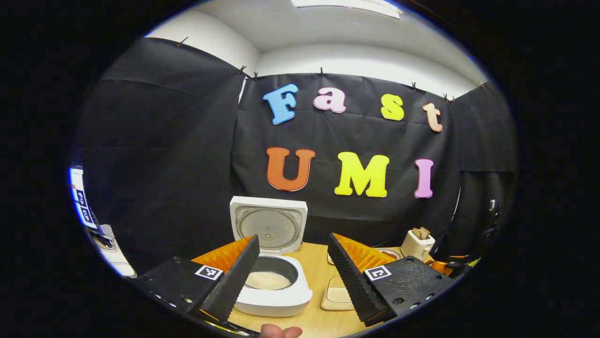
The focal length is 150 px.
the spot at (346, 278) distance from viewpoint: 8.0 cm
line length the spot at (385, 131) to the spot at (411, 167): 31.2 cm
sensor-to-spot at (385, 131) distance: 79.6 cm
